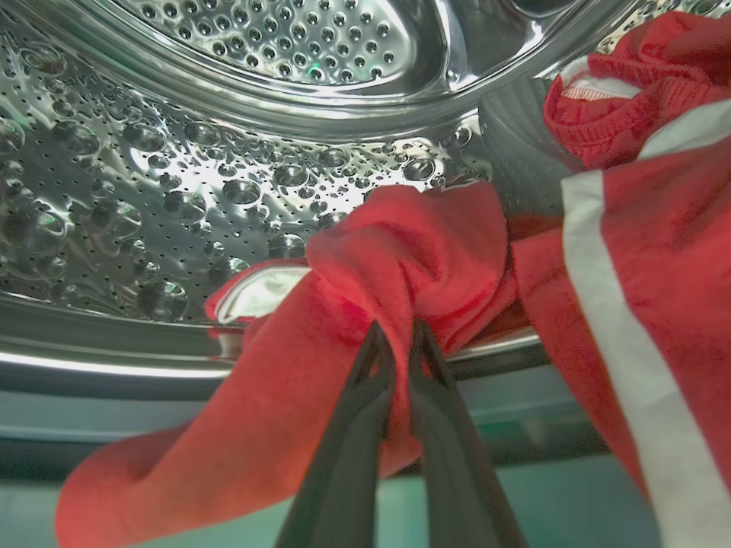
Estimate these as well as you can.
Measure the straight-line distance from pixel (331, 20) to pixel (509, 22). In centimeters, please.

around 13.1 centimeters

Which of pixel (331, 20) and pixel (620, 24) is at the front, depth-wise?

pixel (620, 24)

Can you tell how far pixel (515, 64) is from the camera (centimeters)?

around 27.9 centimeters

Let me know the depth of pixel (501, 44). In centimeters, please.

around 27.6 centimeters

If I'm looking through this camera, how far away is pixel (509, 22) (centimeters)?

around 26.5 centimeters

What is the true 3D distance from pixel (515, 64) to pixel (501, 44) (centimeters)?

around 1.8 centimeters

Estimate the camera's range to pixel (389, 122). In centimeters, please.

around 31.9 centimeters

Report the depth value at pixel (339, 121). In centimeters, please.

around 32.5 centimeters

